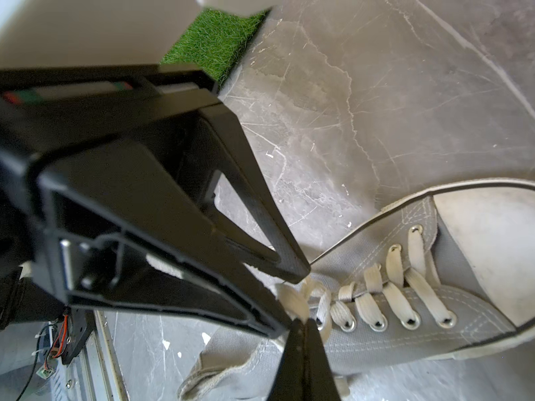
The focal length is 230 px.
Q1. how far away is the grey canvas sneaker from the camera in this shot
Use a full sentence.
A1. Seen from the camera, the grey canvas sneaker lies at a depth of 0.113 m.

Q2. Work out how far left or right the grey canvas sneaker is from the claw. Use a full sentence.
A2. The left-right offset of the grey canvas sneaker with respect to the end effector is 0.088 m to the right.

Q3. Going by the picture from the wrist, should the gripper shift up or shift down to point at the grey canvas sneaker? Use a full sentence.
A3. In the camera picture, the vertical way to aim at the grey canvas sneaker is up.

